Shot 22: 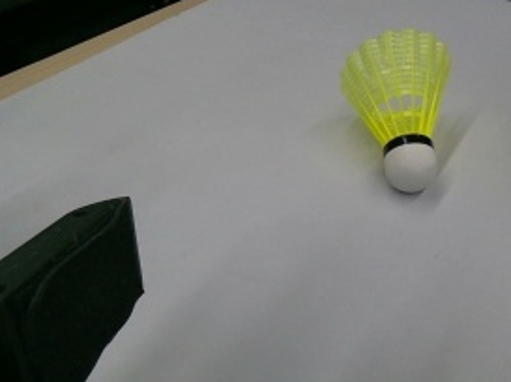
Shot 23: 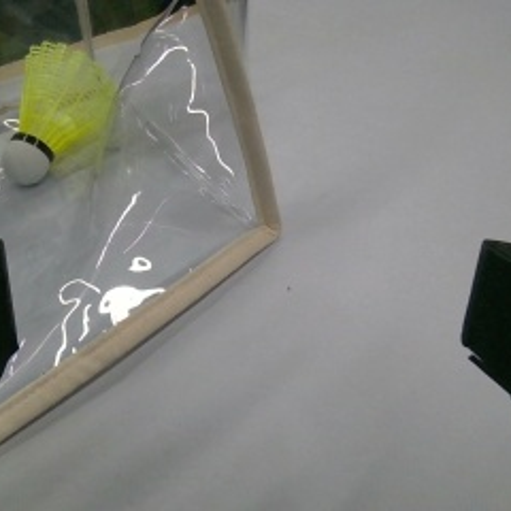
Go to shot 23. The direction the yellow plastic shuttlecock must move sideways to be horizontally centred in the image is right.
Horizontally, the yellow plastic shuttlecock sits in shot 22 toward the right.
